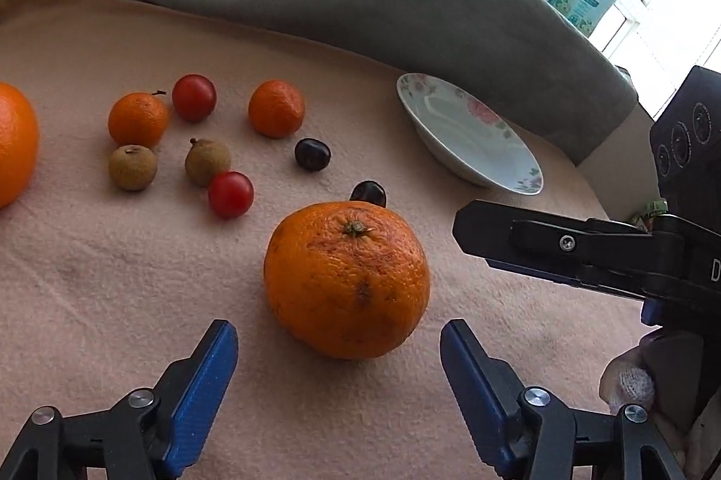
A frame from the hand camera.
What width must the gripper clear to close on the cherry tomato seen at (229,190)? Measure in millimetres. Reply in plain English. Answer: The real width of the cherry tomato seen at (229,190) is roughly 24 mm.
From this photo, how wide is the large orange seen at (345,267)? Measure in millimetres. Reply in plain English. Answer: Edge to edge, the large orange seen at (345,267) spans 67 mm.
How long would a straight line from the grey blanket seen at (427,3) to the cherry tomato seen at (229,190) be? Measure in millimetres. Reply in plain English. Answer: The grey blanket seen at (427,3) and the cherry tomato seen at (229,190) are 287 mm apart.
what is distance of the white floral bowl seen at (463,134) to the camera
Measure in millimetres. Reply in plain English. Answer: The depth at the white floral bowl seen at (463,134) is 365 mm.
